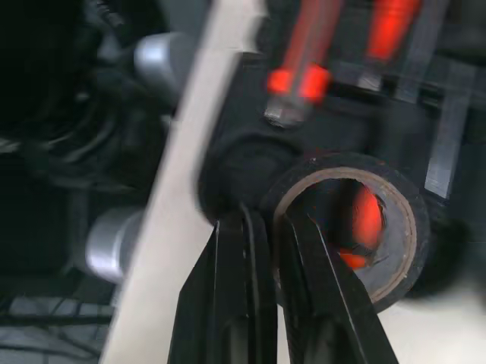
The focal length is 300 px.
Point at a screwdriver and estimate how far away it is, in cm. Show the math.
Position in the image: (298, 85)
Edge pixels: (286, 53), (328, 71)
Size in pixels = sqrt((328 - 286)**2 + (71 - 53)**2) = 46 px
Actual size ~ 2.8 cm
Depth = focal length * actual size / size in pixels = 300 * 2.8 / 46 = 18.3 cm
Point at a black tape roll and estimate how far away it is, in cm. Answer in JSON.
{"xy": [387, 280], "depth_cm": 9.2}
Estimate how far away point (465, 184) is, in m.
0.140
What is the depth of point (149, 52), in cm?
36.0
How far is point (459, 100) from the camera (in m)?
0.152
